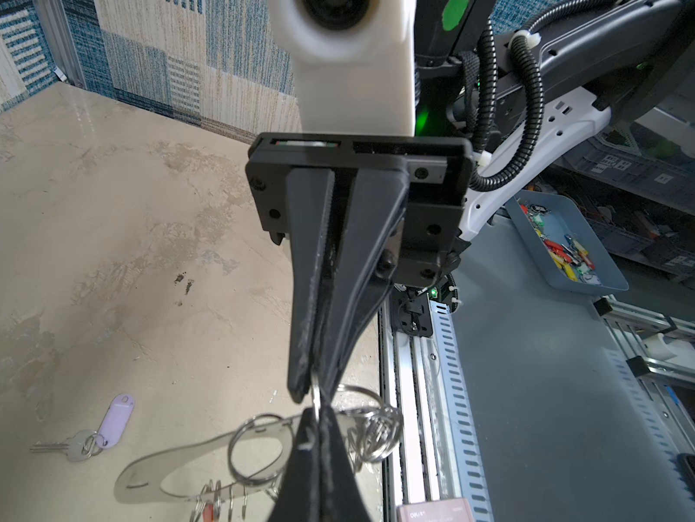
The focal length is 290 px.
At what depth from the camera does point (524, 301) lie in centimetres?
61.9

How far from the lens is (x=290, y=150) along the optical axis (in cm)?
12.7

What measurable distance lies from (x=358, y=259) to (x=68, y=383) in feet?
1.217

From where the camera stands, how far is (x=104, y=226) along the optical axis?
396 millimetres

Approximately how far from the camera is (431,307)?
0.520 m

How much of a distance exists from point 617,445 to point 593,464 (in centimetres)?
7.0

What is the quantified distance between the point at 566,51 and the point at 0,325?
608 mm

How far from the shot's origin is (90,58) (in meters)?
0.549

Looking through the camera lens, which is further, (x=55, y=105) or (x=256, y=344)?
(x=55, y=105)

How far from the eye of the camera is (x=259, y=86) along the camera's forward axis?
1.903ft

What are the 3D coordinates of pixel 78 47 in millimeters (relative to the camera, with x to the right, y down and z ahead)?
(-553, -411, 536)

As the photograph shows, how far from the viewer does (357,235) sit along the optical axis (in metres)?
0.110

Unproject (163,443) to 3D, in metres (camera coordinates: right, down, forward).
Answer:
(-0.192, 0.178, 0.291)

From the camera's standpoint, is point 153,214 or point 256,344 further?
point 153,214

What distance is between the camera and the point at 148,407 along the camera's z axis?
30.2 cm

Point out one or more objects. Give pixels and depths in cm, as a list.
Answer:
- lilac tag (114, 418): 28.6 cm

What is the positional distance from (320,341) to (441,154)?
0.086 m

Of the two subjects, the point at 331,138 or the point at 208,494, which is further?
the point at 208,494
